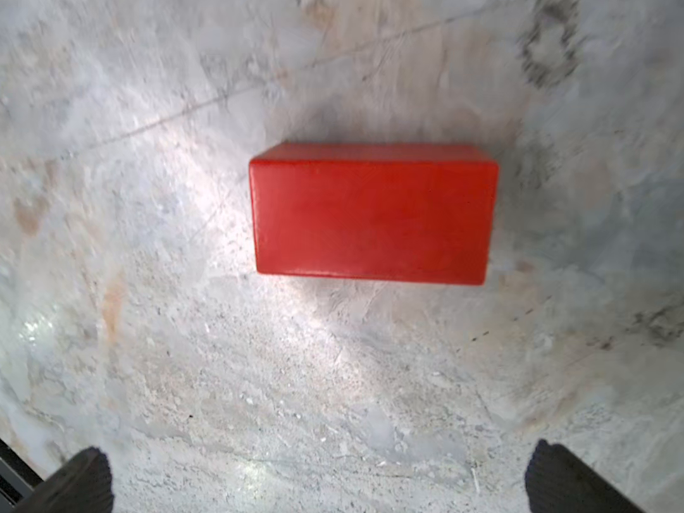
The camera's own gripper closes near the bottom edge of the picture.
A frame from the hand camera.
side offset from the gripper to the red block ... right 1.5 centimetres
